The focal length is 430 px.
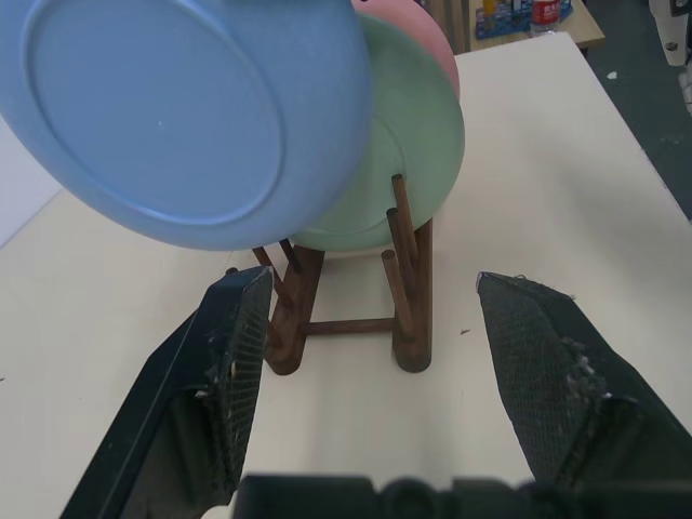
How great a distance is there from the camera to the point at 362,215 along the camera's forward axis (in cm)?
31.0

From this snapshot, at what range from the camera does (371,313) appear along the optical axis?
12.29 inches

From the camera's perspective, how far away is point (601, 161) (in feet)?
1.181

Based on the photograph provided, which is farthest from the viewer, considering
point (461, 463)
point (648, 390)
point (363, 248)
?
point (363, 248)

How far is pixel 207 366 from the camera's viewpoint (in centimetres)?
6.4

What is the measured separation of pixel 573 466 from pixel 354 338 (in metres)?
0.241

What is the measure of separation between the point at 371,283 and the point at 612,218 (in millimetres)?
186

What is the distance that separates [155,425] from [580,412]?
6.1 centimetres

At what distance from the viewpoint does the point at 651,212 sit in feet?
1.018

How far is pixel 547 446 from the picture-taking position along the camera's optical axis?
2.81 inches

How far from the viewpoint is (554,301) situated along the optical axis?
0.251ft

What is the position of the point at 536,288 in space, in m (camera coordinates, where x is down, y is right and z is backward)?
(0.005, 0.037, -0.082)

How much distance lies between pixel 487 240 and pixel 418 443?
163 mm

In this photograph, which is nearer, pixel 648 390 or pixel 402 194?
pixel 648 390

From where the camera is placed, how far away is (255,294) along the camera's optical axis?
8.7cm

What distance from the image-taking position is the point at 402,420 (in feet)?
0.834

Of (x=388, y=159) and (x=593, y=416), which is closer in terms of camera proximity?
(x=593, y=416)

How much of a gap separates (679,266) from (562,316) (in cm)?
27.0

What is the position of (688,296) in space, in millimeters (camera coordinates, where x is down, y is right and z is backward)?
(22, 210, -258)

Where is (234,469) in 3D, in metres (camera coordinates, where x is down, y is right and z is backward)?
(0.035, -0.019, -0.071)

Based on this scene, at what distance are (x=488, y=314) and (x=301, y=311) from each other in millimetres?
227

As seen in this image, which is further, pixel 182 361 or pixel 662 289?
pixel 662 289

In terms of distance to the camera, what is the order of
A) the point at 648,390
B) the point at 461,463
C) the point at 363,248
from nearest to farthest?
the point at 648,390
the point at 461,463
the point at 363,248
